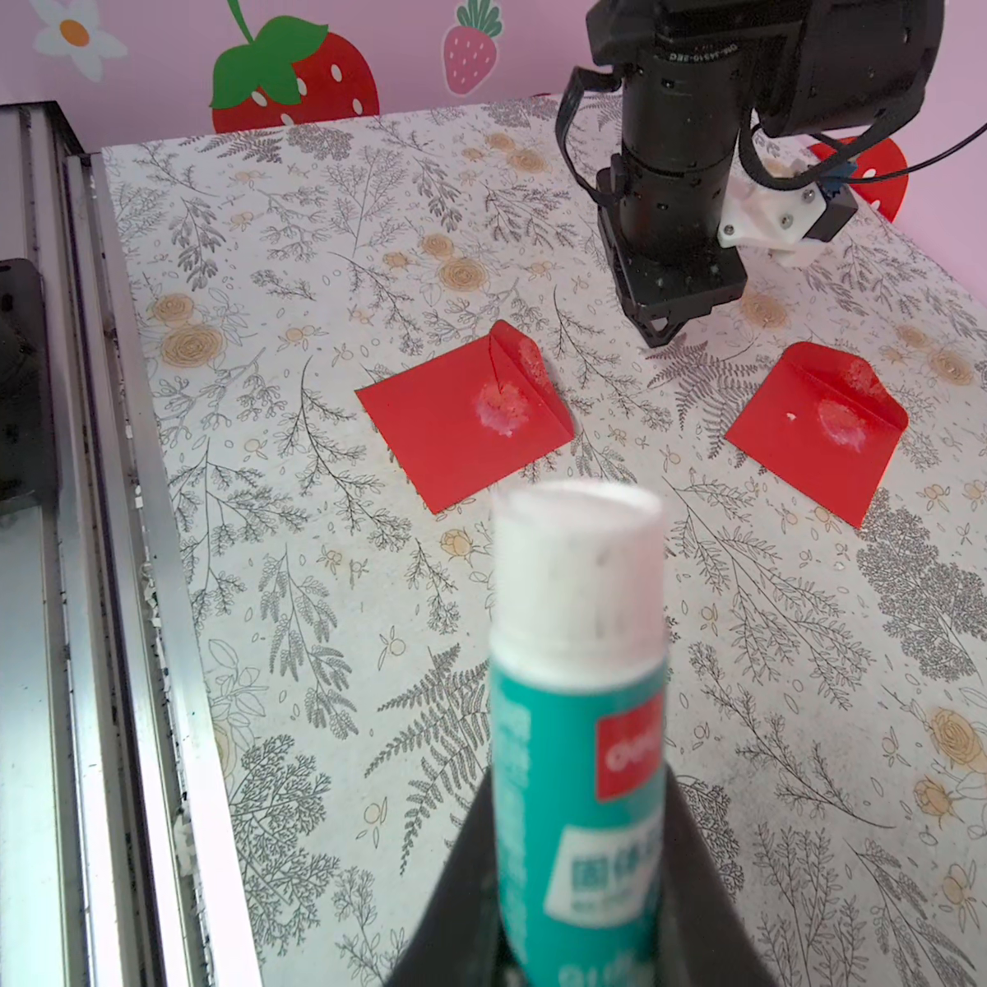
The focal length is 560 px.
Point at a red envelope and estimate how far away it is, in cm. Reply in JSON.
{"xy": [471, 416], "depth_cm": 37.2}
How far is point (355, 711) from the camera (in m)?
0.260
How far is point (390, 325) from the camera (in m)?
0.407
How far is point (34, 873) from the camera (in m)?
0.222
